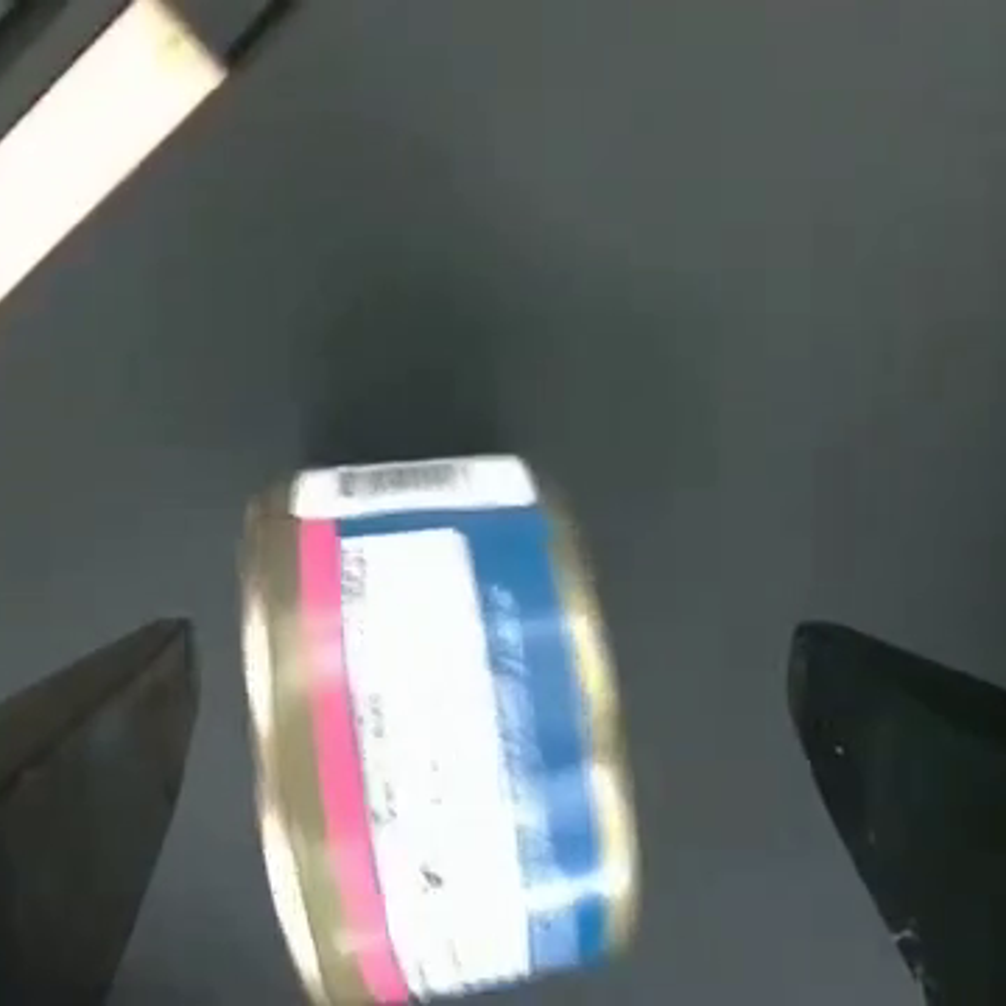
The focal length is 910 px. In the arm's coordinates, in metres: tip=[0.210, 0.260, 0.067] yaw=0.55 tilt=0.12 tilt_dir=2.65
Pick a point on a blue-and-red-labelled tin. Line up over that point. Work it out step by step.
Blue-and-red-labelled tin: pixel (448, 828)
Spot straight below the gripper: (498, 657)
Error right in the picture ≈ -0.006 m
Error up in the picture ≈ -0.019 m
Picture right, in the arm's axes = (cos(yaw), sin(yaw)) = (cos(0.55), sin(0.55)) = (0.853, 0.523)
Picture up, in the arm's axes = (-sin(yaw), cos(yaw)) = (-0.523, 0.853)
Move = error right · picture right + error up · picture up = -0.006 · (0.853, 0.523) + (-0.019) · (-0.523, 0.853) = (0.005, -0.019) m
Target = tip + move = (0.210, 0.260) + (0.005, -0.019) = (0.215, 0.241) m
Distance to move = √(0.005² + (-0.019)²) = 0.01965 m
Already lined up (within 0.02 m)? 0.01965 < 0.02, so yes
